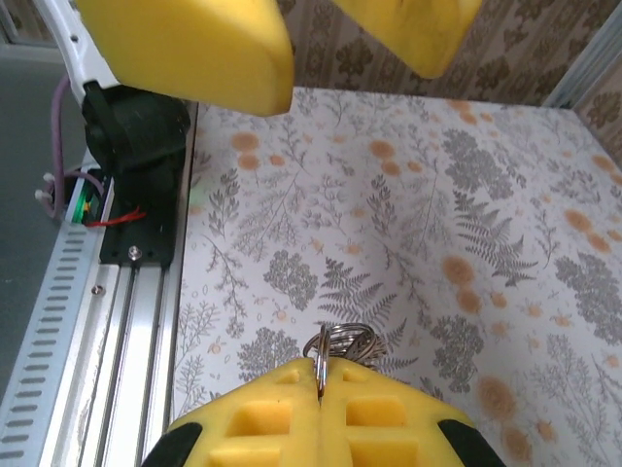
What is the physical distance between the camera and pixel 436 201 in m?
0.526

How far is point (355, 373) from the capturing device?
8.1 cm

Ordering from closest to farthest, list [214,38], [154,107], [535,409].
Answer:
[214,38] → [154,107] → [535,409]

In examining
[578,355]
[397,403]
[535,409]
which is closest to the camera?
[397,403]

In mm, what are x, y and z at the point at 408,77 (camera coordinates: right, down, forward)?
(182, -299, 725)

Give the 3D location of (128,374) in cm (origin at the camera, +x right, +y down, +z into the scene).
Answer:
(-16.5, 12.5, 33.5)

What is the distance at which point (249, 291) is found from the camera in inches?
15.79

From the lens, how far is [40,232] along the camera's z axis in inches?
15.75

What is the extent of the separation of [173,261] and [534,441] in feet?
1.318

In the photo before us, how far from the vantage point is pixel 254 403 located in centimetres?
7.1

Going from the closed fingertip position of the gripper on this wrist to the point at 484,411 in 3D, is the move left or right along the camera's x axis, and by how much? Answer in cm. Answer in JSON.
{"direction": "right", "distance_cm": 16.6}

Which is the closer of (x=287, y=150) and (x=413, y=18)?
(x=413, y=18)

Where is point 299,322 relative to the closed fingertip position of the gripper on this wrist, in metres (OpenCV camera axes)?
(-0.016, 0.056, 0.297)

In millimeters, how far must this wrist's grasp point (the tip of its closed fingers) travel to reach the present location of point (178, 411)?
284

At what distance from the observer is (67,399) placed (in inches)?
12.42

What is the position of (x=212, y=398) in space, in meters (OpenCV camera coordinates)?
(-0.090, 0.146, 0.335)

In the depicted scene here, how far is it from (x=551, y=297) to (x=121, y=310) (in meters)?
0.489

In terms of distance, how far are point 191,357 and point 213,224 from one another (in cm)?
15.6

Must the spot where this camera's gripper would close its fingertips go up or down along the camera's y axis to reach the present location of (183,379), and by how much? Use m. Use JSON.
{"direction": "down", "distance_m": 0.096}

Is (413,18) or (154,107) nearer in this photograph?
(413,18)

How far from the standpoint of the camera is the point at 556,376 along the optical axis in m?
0.401

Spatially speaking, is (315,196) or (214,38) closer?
(214,38)

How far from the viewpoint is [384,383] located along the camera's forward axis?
0.076 m

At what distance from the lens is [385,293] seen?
427mm

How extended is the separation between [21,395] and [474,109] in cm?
74.2

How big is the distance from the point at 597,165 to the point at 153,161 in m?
0.702

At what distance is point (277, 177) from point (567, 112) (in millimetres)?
611
